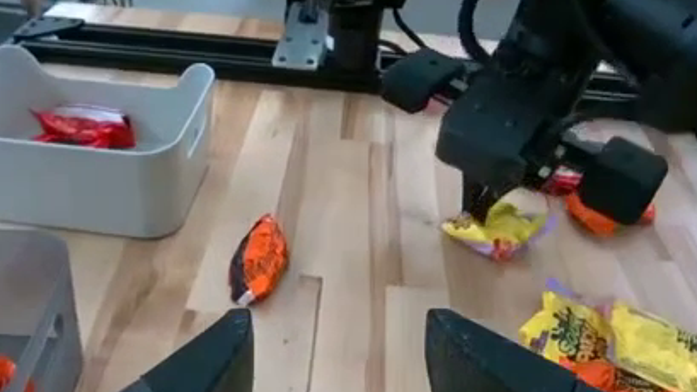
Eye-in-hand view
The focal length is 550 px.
Which of the image's two halves, left or right, should you print if you want the yellow packet at (670, 355) in the print? Format: JSON

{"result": "right"}

If motion from the orange candy packet at (261, 256)'s position to the yellow packet at (670, 355)'s position continued one more equal step, would it end up to the right or left of the yellow packet at (670, 355)? Format: JSON

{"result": "right"}

